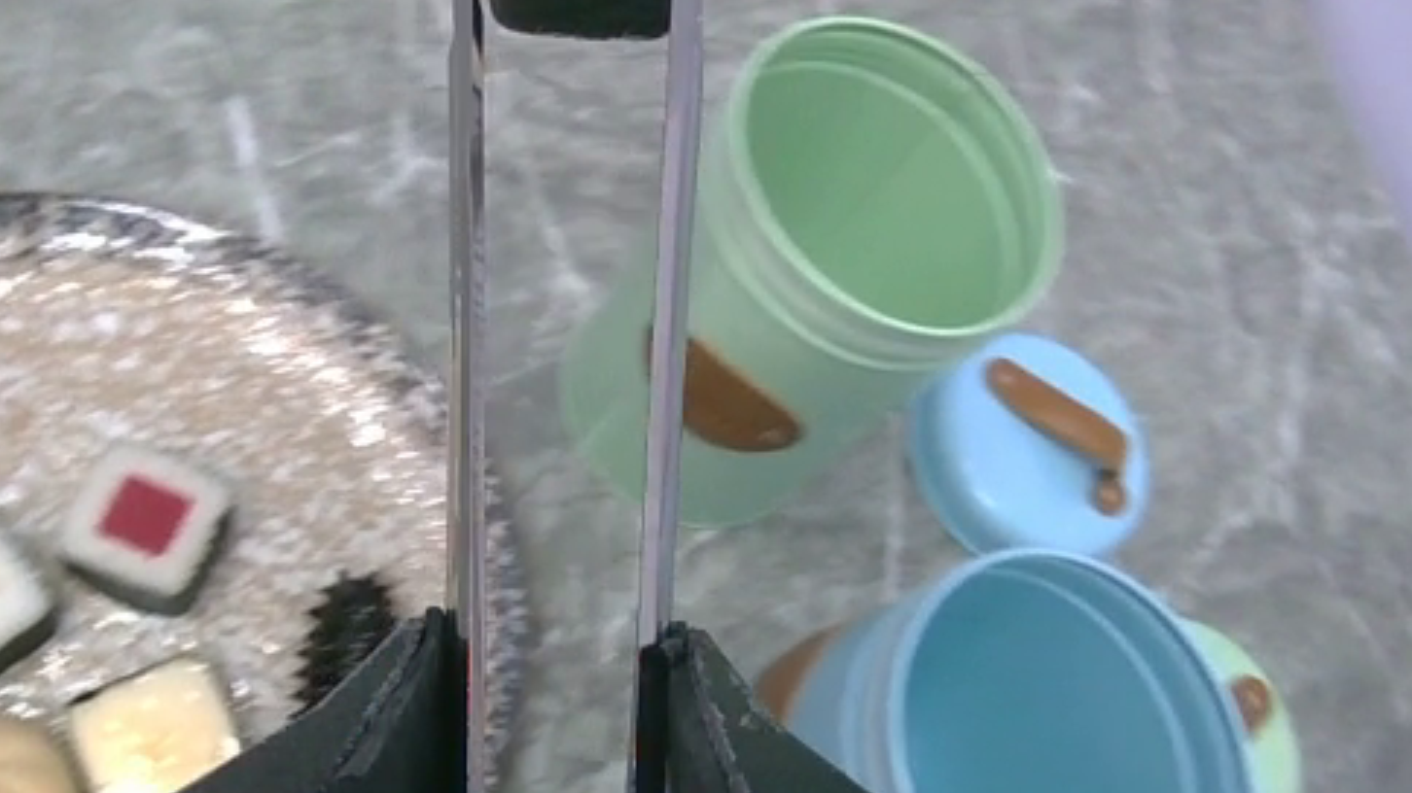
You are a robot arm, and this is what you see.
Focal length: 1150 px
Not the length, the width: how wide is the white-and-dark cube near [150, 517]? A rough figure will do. Approximately 4 cm
